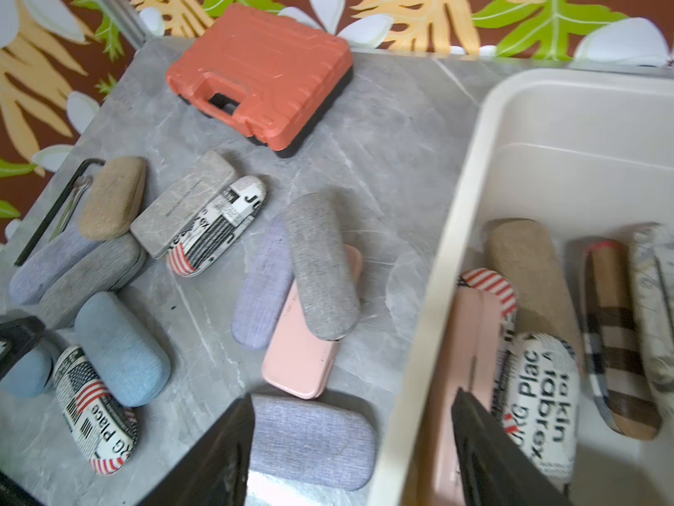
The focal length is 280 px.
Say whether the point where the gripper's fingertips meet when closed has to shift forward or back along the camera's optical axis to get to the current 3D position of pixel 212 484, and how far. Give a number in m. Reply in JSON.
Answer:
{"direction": "back", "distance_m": 0.021}

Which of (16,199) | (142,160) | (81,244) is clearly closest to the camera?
(81,244)

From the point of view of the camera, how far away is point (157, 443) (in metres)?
0.34

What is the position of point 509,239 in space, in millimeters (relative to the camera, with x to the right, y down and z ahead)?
(181, -13, 292)

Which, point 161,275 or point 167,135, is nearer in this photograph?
point 161,275

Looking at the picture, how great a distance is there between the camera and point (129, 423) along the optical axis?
1.072ft

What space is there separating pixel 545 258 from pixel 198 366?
40.7 cm

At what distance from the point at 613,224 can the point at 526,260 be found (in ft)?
0.27

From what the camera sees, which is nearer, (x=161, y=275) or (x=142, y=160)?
(x=161, y=275)

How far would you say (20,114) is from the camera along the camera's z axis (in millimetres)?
524

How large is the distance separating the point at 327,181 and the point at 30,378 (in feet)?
1.47

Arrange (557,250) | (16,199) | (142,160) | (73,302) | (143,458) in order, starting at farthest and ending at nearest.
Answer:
1. (16,199)
2. (142,160)
3. (73,302)
4. (143,458)
5. (557,250)

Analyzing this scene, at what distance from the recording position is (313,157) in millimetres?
429

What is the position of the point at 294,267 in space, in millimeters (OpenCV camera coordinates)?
(-45, 14, 303)

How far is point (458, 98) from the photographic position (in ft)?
1.35

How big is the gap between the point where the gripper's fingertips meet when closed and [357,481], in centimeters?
21.9

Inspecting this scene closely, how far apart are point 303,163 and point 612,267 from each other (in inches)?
14.77

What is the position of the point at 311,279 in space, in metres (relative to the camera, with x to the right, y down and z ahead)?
(-0.025, 0.025, 0.290)

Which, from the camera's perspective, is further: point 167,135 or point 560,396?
point 167,135

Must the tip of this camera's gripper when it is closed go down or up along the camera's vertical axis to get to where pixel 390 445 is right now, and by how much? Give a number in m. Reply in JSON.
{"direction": "down", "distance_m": 0.037}

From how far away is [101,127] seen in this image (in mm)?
556

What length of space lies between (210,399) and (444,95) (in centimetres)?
49.8

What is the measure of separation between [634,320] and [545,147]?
15.4 cm

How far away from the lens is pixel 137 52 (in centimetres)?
67.7

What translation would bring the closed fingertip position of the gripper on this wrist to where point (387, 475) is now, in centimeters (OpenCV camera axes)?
(2.1, 4.8, 3.9)

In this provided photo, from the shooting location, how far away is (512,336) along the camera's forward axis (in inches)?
9.83

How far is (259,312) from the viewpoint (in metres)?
0.33
